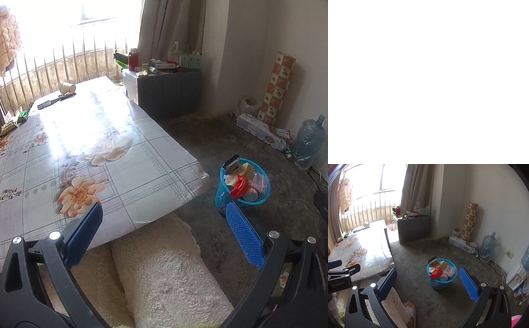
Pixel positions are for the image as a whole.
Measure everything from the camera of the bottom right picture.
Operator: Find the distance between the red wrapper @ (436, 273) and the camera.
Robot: approx. 0.529 meters
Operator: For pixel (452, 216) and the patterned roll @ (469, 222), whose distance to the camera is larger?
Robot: pixel (452, 216)
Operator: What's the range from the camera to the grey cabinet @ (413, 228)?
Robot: approx. 1.214 meters
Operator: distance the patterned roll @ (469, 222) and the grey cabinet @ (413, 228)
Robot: approx. 0.944 meters
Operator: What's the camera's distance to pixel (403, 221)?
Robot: approx. 1.055 meters
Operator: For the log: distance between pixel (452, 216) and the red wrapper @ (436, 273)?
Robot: approx. 1.207 meters
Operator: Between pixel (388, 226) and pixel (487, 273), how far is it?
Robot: approx. 2.431 meters
